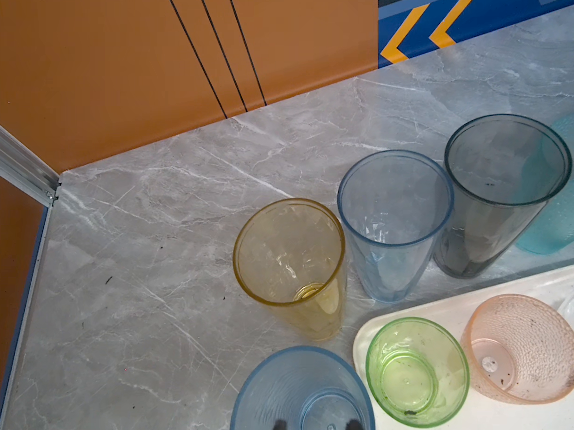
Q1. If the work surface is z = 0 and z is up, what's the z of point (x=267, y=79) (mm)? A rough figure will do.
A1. Approximately 20 mm

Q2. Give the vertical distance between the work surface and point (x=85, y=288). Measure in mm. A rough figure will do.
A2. Approximately 0 mm

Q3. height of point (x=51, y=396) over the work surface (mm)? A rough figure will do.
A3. Approximately 0 mm

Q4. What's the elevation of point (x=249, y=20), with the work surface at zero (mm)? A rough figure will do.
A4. Approximately 104 mm

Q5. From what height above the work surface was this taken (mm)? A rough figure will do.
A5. Approximately 330 mm

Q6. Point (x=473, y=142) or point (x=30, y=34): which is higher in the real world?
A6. Point (x=30, y=34)

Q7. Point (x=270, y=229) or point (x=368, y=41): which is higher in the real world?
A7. Point (x=270, y=229)

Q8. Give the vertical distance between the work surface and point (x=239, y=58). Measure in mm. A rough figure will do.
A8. Approximately 62 mm

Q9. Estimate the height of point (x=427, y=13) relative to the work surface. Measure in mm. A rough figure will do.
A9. Approximately 39 mm

